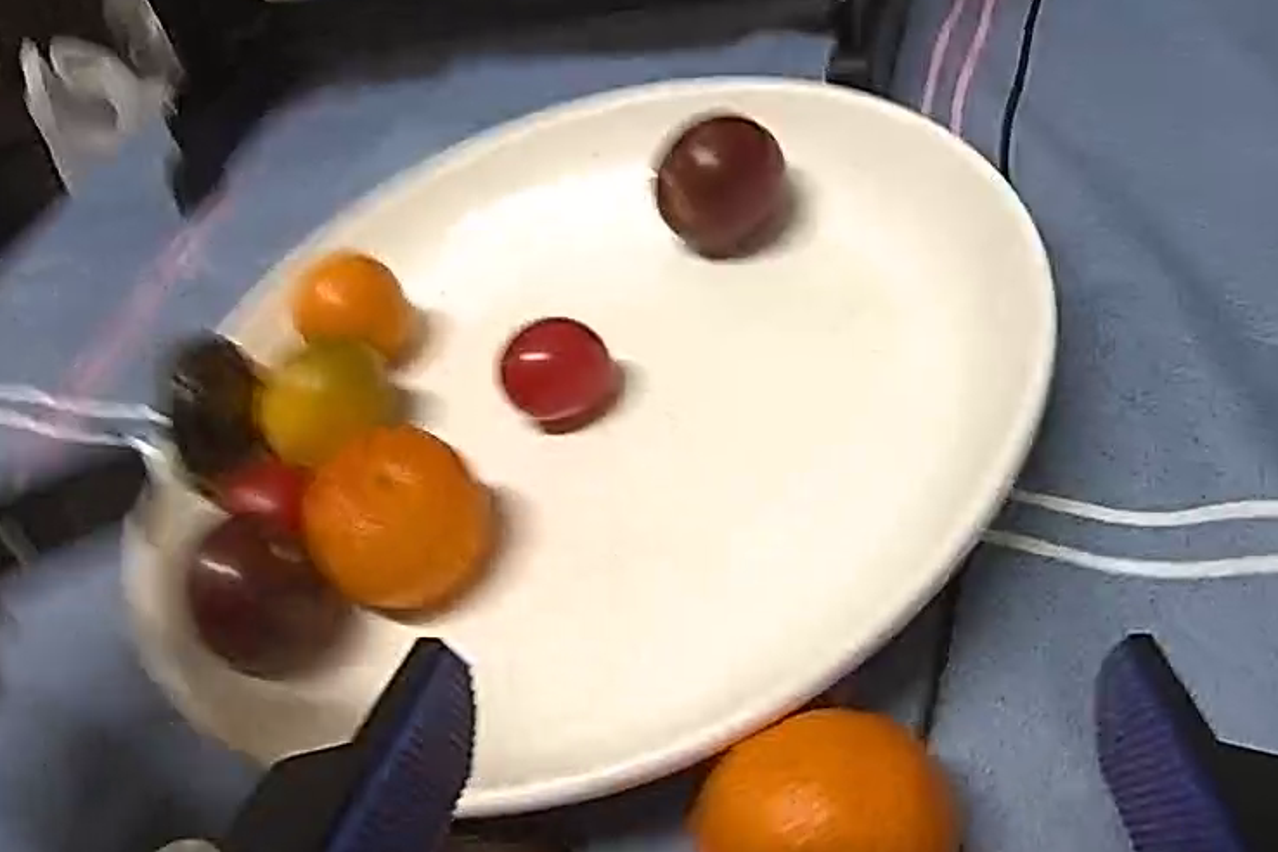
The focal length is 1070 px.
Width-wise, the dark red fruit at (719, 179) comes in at 4.0cm.
